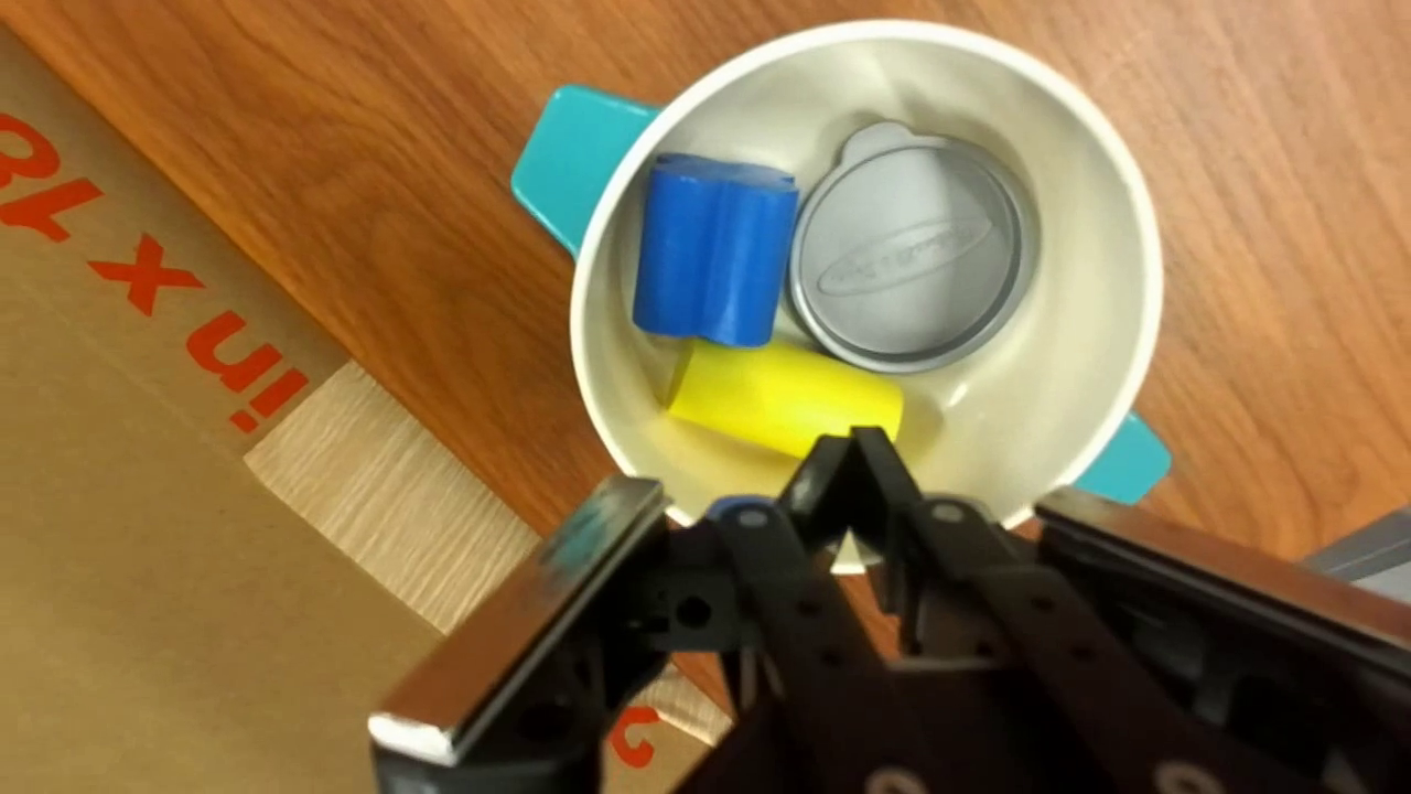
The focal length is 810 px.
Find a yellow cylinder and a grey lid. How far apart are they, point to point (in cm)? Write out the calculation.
Yellow cylinder: at (776, 395), depth ≈ 21.4 cm
Grey lid: at (913, 251), depth ≈ 22.2 cm
Difference across the image ≈ 5.5 cm
Depth difference = 22.2 - 21.4 = 0.8 cm
Distance = sqrt(difference across the image^2 + depth difference^2) = sqrt(5.5^2 + 0.8^2) = 5.6 cm
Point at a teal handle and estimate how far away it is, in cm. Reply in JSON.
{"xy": [590, 125], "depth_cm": 21.7}
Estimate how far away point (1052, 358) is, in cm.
20.5
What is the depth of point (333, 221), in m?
0.234
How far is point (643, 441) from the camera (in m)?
0.203
